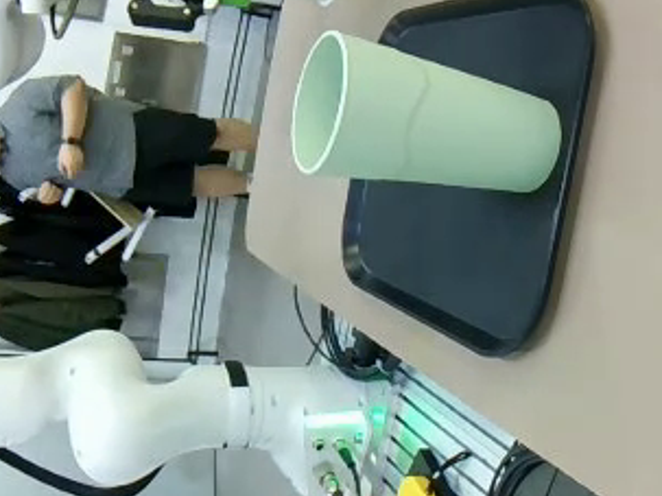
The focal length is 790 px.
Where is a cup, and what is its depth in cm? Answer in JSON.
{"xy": [383, 112], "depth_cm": 43.1}
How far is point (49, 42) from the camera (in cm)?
362.3
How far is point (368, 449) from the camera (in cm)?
101.5
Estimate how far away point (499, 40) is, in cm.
57.8
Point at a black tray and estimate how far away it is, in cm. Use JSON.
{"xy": [459, 256], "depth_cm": 61.1}
